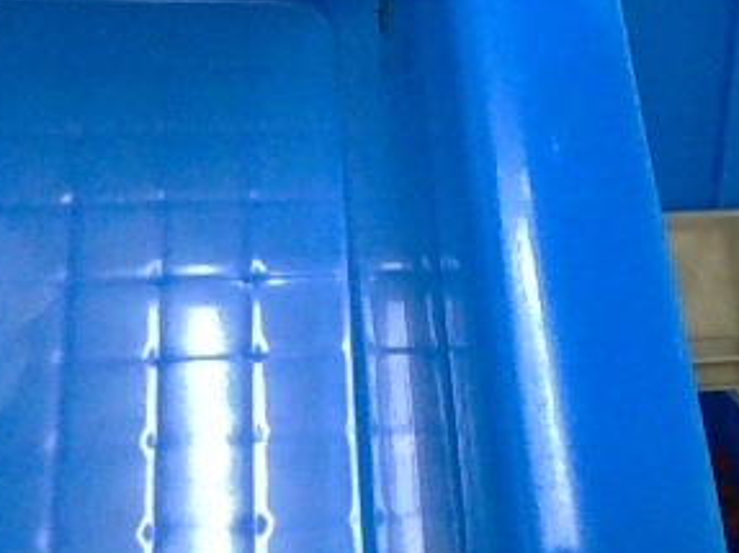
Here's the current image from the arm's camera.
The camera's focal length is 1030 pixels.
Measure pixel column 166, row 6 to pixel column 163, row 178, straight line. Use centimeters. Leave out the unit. 5.2
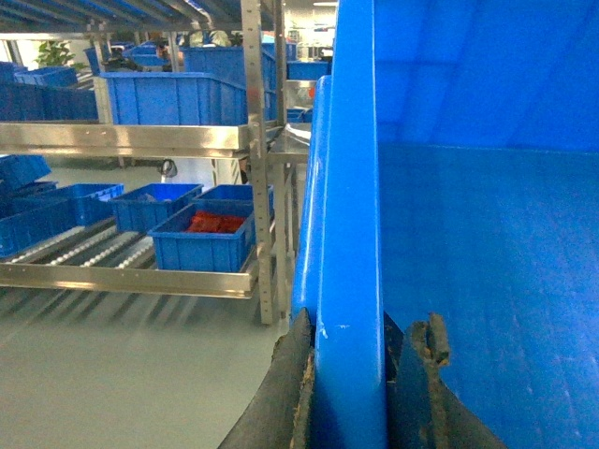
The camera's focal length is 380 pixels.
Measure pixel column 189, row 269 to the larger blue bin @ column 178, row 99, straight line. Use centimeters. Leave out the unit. 63.4
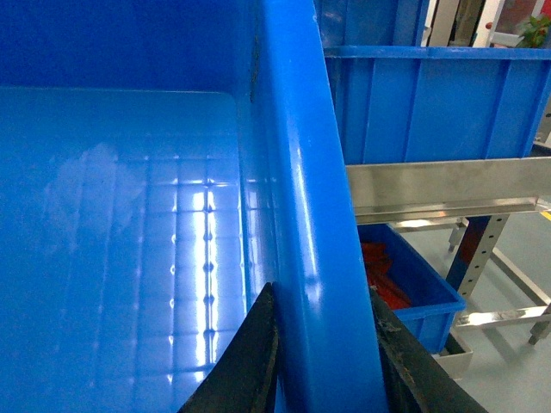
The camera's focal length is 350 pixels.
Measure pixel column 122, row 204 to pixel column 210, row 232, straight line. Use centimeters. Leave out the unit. 6.3
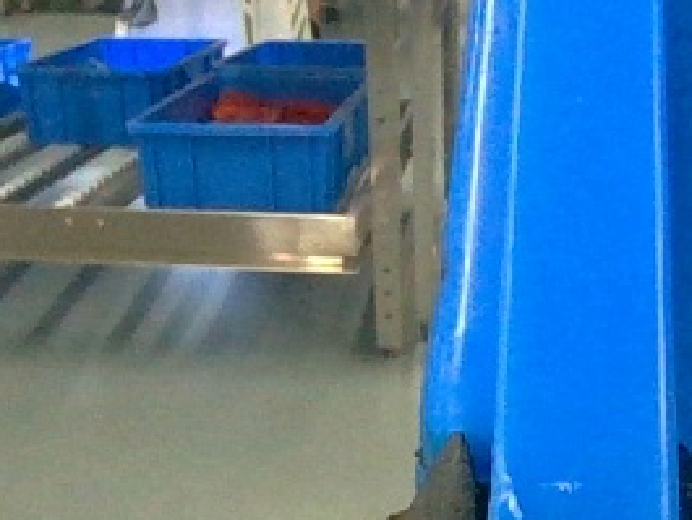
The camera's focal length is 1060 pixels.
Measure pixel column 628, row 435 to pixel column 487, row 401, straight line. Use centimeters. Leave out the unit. 1.5
